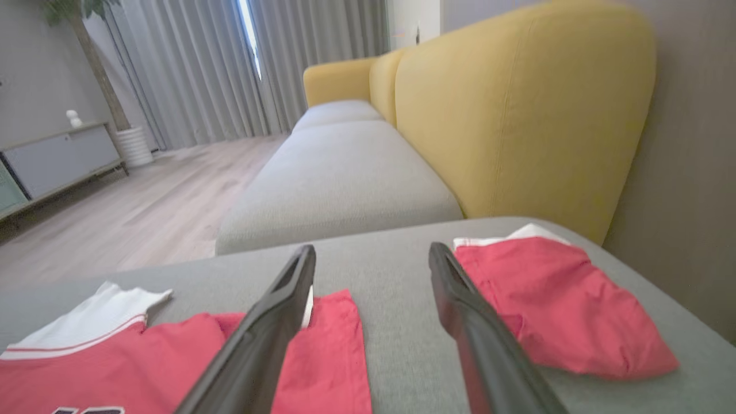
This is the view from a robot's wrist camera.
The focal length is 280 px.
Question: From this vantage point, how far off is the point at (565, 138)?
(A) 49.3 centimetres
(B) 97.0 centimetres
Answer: (A)

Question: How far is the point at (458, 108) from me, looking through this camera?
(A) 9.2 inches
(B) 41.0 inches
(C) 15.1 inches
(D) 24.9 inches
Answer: (D)

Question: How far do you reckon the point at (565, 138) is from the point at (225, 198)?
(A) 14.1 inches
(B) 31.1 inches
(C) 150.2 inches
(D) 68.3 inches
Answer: (D)

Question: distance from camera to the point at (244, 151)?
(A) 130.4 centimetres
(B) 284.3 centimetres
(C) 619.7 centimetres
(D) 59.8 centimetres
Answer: (B)

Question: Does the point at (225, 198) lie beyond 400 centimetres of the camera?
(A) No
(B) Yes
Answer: (A)

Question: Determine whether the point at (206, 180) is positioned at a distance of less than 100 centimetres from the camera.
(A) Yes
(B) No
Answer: (B)

